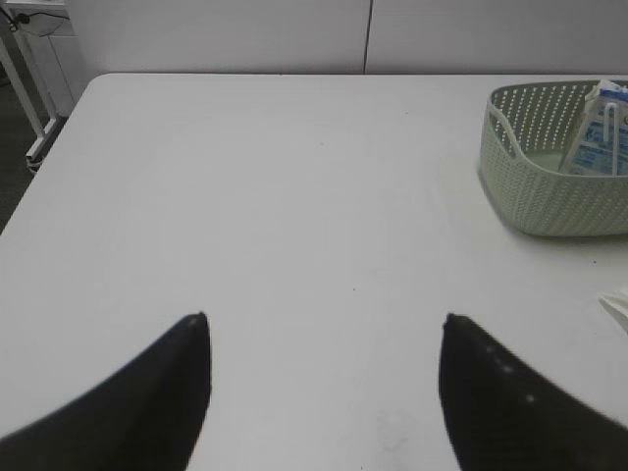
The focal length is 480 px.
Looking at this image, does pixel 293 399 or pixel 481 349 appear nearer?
pixel 481 349

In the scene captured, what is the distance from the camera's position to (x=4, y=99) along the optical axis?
6.564ft

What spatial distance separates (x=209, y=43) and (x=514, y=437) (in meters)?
0.722

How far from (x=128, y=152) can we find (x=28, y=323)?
0.243 meters

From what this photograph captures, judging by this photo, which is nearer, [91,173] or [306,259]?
[306,259]

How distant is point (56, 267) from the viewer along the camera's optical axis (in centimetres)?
44.1

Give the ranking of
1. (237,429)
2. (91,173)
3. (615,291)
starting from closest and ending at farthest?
(237,429) → (615,291) → (91,173)

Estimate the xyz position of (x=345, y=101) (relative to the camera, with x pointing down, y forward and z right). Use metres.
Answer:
(-0.163, 0.666, 0.044)

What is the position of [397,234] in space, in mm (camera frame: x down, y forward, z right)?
(14, 480, 83)

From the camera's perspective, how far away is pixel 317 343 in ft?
1.267

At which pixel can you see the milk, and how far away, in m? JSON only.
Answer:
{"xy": [601, 131], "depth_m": 0.465}

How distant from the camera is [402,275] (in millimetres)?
440

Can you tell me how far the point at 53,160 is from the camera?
56.1 centimetres

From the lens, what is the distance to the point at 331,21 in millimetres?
700

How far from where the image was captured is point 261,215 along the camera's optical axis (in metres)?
0.496

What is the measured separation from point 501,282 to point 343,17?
0.452 meters

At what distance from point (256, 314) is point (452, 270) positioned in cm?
18.4

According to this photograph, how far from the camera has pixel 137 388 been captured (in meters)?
0.084
